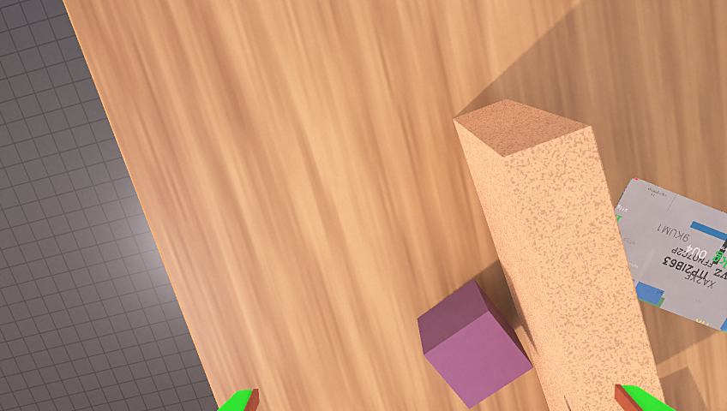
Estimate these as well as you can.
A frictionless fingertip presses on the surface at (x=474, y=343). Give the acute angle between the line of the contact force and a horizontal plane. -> 90°
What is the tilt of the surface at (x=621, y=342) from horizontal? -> 0°
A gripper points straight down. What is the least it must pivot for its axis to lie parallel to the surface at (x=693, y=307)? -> 90°
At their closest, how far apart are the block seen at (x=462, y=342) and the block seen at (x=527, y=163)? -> 0.4 cm
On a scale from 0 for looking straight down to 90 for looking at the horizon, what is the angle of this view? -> 15°
